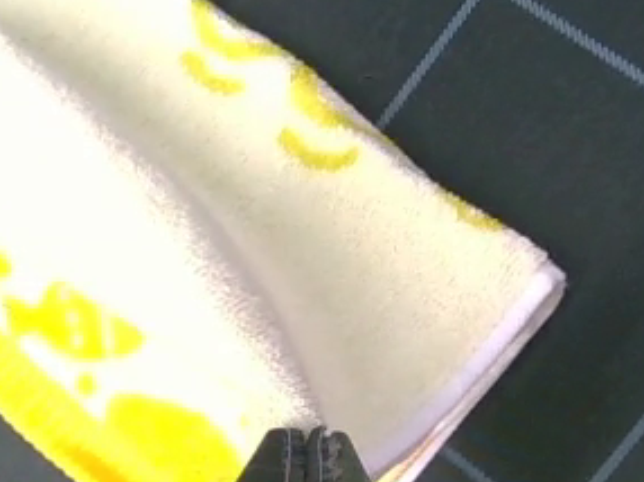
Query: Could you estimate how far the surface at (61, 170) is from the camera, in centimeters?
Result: Maybe 17.0 cm.
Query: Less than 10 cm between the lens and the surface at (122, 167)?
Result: no
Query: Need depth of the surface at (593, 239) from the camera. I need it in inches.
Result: Close to 9.1 in.
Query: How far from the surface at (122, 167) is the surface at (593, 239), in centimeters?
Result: Around 12.4 cm, point to point.
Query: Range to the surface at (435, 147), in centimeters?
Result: The depth is 24.6 cm.
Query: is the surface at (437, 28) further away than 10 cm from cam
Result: yes
